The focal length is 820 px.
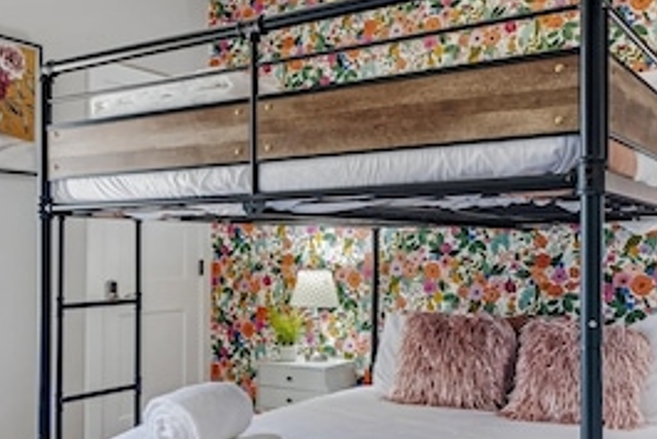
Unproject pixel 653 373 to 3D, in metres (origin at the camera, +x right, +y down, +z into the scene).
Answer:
(1.19, 0.57, 3.09)

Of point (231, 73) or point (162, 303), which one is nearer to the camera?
point (231, 73)

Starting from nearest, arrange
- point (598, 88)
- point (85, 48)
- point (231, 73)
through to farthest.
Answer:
point (598, 88) < point (231, 73) < point (85, 48)

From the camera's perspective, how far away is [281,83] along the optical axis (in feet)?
15.1

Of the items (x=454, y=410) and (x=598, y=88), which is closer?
(x=598, y=88)

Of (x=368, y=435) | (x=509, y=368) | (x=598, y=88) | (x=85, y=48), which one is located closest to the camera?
(x=598, y=88)

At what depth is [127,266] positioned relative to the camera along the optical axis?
4295 millimetres

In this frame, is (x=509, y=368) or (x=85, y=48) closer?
(x=509, y=368)

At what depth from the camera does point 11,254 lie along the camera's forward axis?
144 inches

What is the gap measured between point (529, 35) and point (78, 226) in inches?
93.0

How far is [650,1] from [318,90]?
7.63 ft

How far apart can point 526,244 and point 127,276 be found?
2037mm

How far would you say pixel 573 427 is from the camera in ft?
9.69

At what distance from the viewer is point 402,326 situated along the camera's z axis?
3.58 meters

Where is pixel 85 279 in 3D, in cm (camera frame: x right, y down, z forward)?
(-123, 30, 407)

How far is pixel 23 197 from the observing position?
3697mm

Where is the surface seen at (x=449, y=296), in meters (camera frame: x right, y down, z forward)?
(0.57, 0.37, 3.96)

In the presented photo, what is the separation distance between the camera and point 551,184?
1.59 meters

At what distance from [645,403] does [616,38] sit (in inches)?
59.7

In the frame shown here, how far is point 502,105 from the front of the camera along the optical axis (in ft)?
5.39

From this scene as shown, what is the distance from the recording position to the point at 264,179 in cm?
195

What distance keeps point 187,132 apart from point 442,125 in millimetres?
700

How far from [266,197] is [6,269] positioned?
2.15 m
